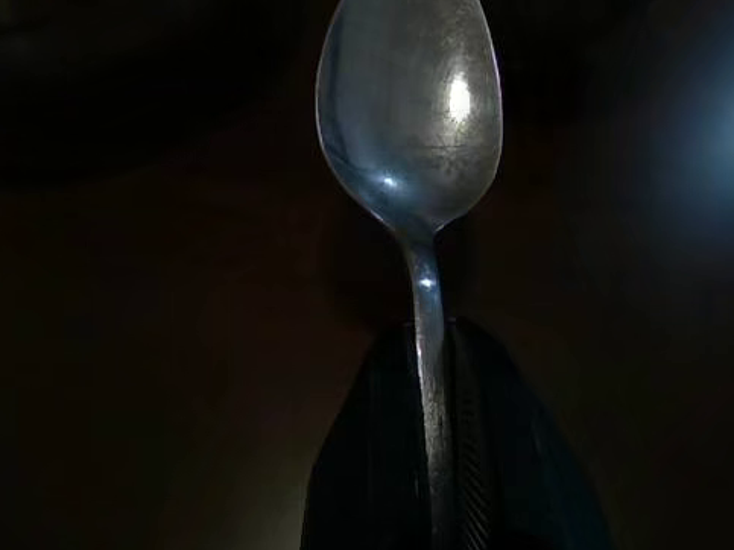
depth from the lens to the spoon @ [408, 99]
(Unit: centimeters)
Maybe 12.0 centimeters.
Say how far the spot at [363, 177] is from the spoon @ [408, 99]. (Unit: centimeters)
My estimate is 1.9 centimeters.
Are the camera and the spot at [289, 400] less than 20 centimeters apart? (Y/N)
Y
